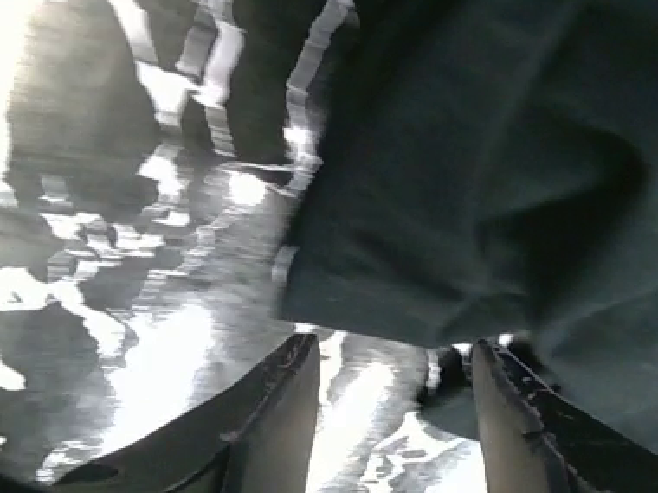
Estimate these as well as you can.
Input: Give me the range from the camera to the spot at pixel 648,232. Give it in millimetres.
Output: 155 millimetres.
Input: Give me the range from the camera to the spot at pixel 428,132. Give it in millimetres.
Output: 156 millimetres.
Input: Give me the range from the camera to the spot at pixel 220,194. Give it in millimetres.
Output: 168 millimetres.
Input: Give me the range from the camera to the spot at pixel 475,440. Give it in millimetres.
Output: 238 millimetres.
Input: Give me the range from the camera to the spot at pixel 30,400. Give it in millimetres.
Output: 201 millimetres.
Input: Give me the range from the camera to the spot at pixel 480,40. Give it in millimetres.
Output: 142 millimetres.
